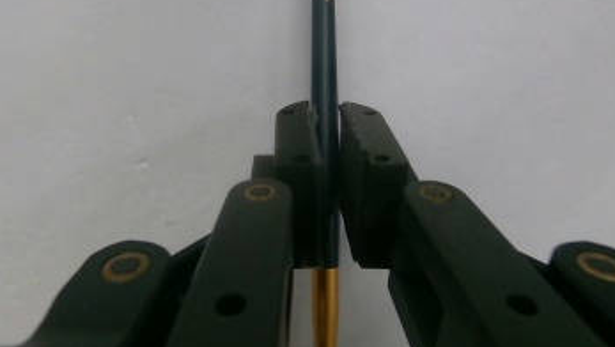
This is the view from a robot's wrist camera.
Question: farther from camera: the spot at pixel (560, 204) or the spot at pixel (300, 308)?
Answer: From the camera's viewpoint, the farther of the spot at pixel (560, 204) and the spot at pixel (300, 308) is the spot at pixel (560, 204).

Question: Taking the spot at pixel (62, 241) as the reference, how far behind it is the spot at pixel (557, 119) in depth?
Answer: Along the optical axis, the spot at pixel (557, 119) lies beyond the spot at pixel (62, 241) by 0.8in.

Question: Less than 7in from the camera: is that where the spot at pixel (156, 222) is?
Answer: Yes

